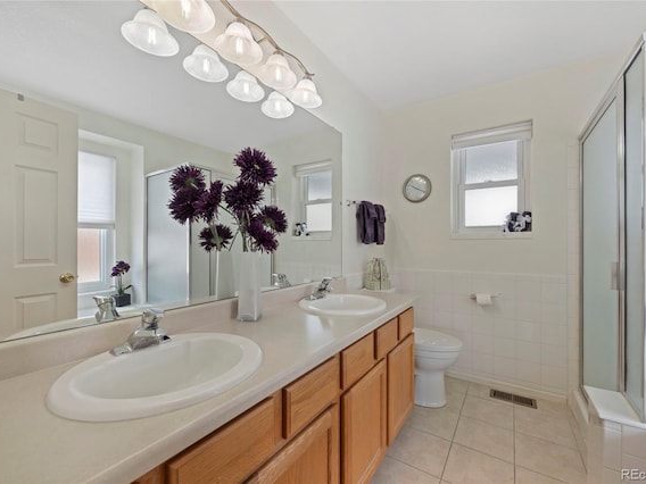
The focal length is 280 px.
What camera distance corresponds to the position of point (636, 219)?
1108 mm

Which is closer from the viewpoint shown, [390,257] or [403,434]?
[403,434]

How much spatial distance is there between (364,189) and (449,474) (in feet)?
6.22

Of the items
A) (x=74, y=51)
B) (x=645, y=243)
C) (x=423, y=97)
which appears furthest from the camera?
(x=423, y=97)

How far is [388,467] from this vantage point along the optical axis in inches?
55.4

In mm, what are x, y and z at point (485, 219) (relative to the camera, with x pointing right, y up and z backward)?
(1345, 184, -2286)

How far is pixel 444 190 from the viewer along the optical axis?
2.35 metres

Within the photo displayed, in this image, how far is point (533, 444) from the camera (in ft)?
5.00

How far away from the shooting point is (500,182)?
2.22m

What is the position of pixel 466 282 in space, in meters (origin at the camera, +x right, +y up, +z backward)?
(1.18, -0.33, -2.25)

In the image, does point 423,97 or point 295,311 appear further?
point 423,97

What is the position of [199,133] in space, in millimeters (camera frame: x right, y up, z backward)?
(-511, 453, -1187)

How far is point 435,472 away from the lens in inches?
53.9

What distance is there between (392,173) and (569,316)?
172cm

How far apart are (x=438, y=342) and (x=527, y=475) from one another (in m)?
0.76

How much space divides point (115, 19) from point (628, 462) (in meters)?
2.35

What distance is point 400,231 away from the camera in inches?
101

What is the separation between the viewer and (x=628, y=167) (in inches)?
47.3

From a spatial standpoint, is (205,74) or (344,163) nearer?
(205,74)

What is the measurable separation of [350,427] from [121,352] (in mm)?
795

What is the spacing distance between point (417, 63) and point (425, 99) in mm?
510

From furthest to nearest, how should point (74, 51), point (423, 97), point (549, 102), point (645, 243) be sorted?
point (423, 97) > point (549, 102) > point (645, 243) > point (74, 51)

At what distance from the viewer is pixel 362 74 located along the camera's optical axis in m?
2.12
